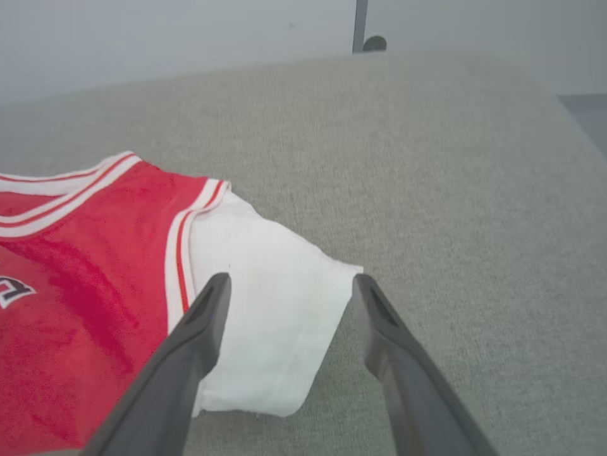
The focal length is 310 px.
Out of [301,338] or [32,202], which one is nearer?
[301,338]

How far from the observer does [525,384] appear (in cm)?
17.7

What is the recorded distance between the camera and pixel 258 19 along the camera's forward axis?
46.1 centimetres

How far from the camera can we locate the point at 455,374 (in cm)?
17.8

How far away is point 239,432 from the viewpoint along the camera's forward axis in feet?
0.539

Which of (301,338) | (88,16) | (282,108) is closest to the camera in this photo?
(301,338)

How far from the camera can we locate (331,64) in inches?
13.24

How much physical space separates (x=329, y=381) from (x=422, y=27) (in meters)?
0.582

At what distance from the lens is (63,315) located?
151mm

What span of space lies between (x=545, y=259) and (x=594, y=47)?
64.6cm

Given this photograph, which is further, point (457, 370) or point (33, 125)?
point (33, 125)

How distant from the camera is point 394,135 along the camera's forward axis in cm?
27.3

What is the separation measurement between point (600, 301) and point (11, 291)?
340 millimetres

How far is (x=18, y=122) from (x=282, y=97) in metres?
0.281

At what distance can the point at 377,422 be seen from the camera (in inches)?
6.58

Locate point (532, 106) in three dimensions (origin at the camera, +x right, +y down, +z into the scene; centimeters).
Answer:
(21.8, -11.6, 30.5)

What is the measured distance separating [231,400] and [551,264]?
220mm

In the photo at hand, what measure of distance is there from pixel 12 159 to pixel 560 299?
0.450 meters

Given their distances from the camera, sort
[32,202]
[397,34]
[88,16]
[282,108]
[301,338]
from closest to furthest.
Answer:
[301,338] < [32,202] < [282,108] < [88,16] < [397,34]

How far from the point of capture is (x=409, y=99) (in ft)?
0.990

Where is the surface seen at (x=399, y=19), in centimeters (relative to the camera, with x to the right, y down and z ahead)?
(15.6, -34.1, 51.5)

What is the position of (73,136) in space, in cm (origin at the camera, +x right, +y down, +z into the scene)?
(-21.8, -8.6, 28.1)

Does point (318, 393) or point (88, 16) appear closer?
point (318, 393)
